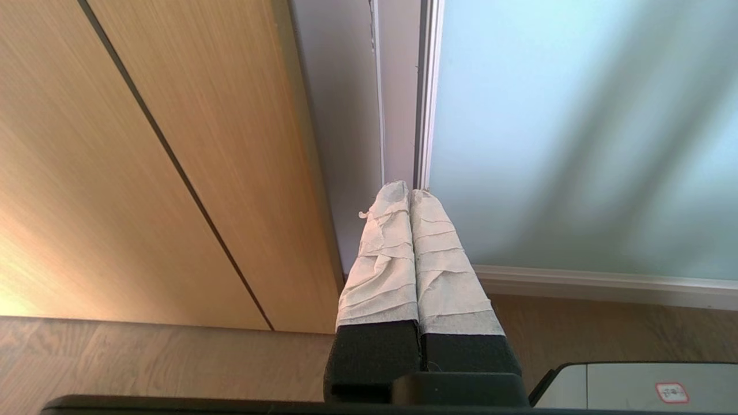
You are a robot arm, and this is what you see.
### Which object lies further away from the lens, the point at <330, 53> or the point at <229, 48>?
the point at <330, 53>

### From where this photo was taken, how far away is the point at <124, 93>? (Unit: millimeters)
559 millimetres

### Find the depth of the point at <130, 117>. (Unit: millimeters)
594 millimetres

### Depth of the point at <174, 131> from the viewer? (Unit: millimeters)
606 millimetres

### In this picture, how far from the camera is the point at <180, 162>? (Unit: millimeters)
661 millimetres

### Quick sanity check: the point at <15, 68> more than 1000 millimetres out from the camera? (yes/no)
no

